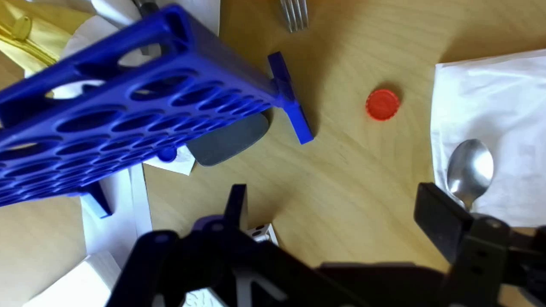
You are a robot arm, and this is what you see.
[INFO] less depth (the spoon at (470, 168) vs the spot at pixel (330, 188)): spoon at (470, 168)
[INFO] less depth (the spot at pixel (25, 207) vs the red disc at (382, 104)): red disc at (382, 104)
[INFO] sensor-to-white sheet at (495, 102) distance (centimeters): 29
[INFO] distance camera to the spot at pixel (305, 140) (centimeters): 34
[INFO] viewer distance to the spot at pixel (469, 44) (centimeters): 30
[INFO] the spot at pixel (306, 153) depth estimate (centimeters): 35
[INFO] the red disc at (382, 104) → the spoon at (470, 168) length (centimeters): 10
